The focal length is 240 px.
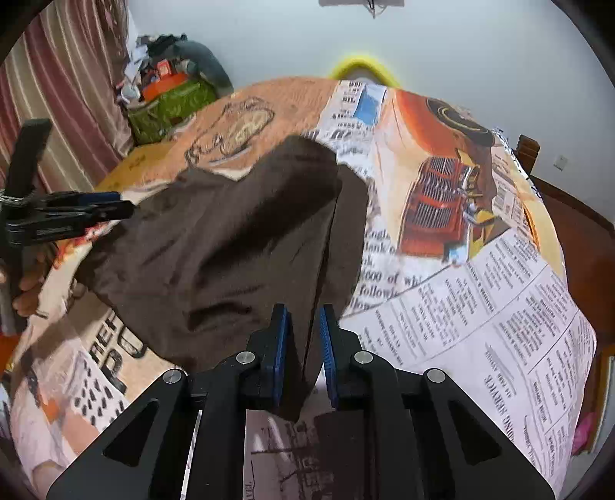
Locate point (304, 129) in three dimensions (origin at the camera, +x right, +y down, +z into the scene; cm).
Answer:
(0.7, -22.0, 37.0)

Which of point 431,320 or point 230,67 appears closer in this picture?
point 431,320

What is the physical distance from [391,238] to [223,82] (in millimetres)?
1615

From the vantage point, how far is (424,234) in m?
0.154

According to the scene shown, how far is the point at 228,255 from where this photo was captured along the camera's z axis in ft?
0.482

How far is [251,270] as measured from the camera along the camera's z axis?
146mm

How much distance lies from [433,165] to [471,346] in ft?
0.881

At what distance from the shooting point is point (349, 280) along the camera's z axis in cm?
14.4

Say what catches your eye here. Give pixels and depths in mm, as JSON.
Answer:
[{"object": "brown garment", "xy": [230, 246], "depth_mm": 145}, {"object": "printed cloth", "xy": [480, 307], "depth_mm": 115}]

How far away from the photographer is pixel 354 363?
0.072m

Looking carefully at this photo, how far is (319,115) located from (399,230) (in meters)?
0.347

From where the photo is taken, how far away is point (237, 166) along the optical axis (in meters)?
0.361

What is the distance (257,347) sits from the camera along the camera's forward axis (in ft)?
0.275

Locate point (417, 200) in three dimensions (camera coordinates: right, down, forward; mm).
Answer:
(93, -44, 168)

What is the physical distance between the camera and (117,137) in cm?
115.8

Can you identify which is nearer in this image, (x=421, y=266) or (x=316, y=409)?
(x=316, y=409)

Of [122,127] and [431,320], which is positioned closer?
[431,320]

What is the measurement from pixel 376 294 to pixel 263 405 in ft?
0.331
